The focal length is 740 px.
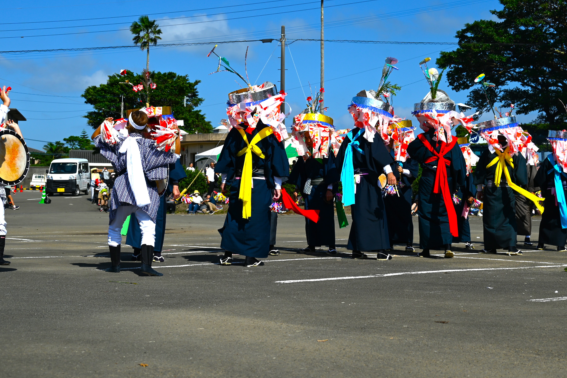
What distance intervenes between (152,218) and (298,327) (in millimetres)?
3291

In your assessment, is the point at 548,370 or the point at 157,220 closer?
the point at 548,370

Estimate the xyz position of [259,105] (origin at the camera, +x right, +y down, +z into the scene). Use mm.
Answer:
(-306, -1059, 9330)

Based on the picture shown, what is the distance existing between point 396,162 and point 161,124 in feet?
12.1

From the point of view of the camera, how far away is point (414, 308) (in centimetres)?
615

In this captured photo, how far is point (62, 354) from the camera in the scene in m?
4.47

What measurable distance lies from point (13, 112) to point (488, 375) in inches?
263

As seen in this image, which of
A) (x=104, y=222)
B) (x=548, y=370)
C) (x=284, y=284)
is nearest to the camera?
(x=548, y=370)

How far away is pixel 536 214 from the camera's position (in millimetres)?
23308

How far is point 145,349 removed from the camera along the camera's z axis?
15.1 ft

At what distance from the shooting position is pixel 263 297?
669cm

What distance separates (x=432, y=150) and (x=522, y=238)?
16.4 ft

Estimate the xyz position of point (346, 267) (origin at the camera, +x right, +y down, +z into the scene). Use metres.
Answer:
(0.78, 0.98, 9.17)

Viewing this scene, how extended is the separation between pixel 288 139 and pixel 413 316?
626 cm

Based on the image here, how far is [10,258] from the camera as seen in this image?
996cm

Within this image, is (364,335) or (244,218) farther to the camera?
(244,218)

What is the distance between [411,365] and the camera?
427 cm

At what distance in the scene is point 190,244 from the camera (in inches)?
504

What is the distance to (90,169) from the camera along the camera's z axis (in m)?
47.7

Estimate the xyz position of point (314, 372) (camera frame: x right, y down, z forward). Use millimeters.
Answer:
(174, 1018, 4129)

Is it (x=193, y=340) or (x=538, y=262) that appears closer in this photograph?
(x=193, y=340)

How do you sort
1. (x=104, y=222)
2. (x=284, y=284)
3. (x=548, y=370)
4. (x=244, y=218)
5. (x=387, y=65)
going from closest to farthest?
(x=548, y=370)
(x=284, y=284)
(x=244, y=218)
(x=387, y=65)
(x=104, y=222)

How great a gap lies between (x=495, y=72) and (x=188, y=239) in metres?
30.2
